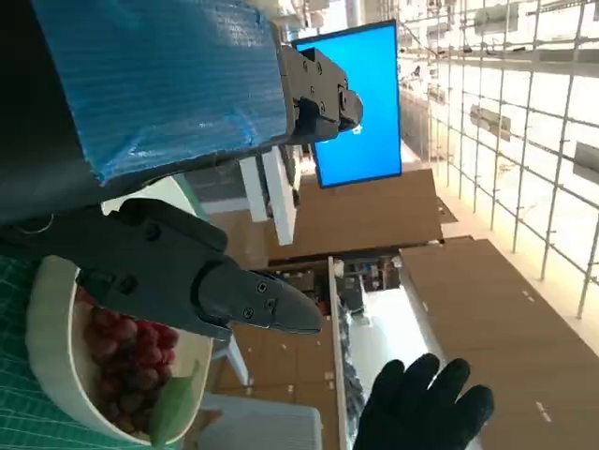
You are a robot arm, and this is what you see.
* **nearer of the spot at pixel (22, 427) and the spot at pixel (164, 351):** spot at pixel (22, 427)
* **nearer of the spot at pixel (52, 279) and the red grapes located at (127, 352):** spot at pixel (52, 279)
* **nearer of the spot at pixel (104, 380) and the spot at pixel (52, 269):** spot at pixel (52, 269)
